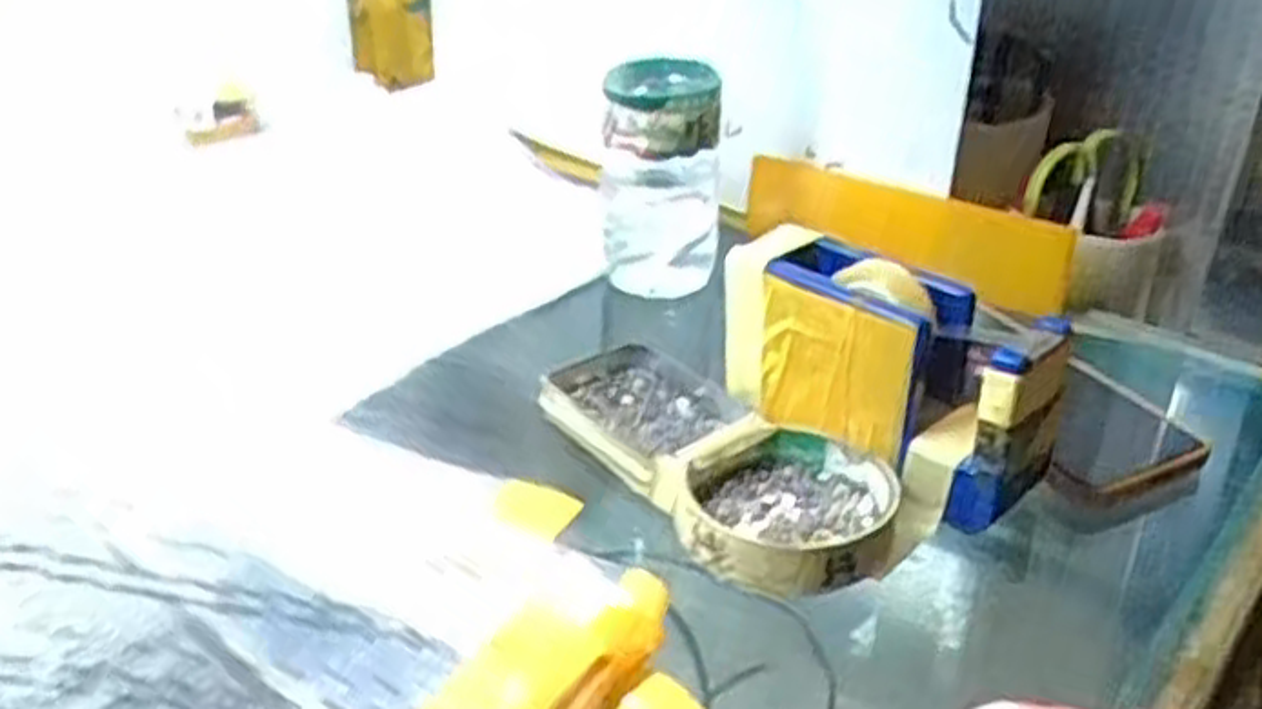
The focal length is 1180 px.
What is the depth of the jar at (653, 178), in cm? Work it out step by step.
Opposite edges: (663, 57), (657, 300)
Physical size ≈ 13.5 cm
Size in the image = √((663 − 657)² + (300 − 57)²) = 243 px
Depth = focal length × physical size ÷ size in the image = 1180 × 13.5 ÷ 243 = 65.6 cm
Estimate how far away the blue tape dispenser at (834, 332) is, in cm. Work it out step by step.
Opposite edges: (724, 276), (964, 365)
Physical size ≈ 10.9 cm
Size in the image = √((964 − 724)² + (365 − 276)²) = 256 px
Depth = focal length × physical size ÷ size in the image = 1180 × 10.9 ÷ 256 = 50.2 cm
